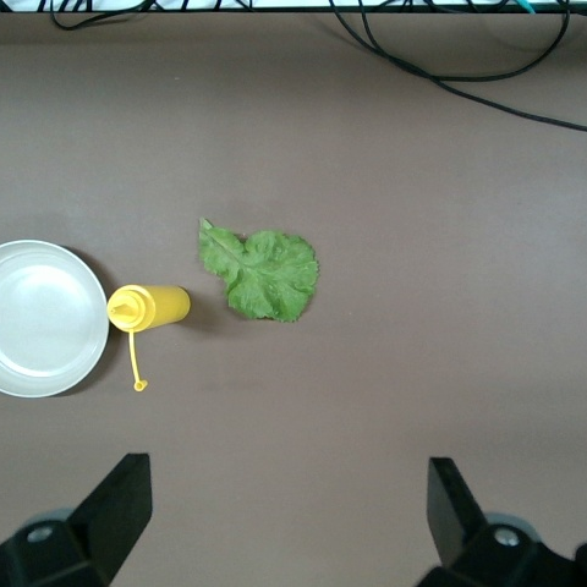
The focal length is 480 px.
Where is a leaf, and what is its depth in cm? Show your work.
Pixel: (268, 272)
Edges: (204, 264), (315, 283)
Span in the image = sqrt((315 - 204)**2 + (283 - 264)**2) = 113 px
Actual span ~ 14.3 cm
Depth = focal length * actual span / span in the image = 480 * 14.3 / 113 = 60.7 cm
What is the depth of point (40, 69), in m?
0.603
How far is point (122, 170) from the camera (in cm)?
60.6
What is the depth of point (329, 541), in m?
0.619
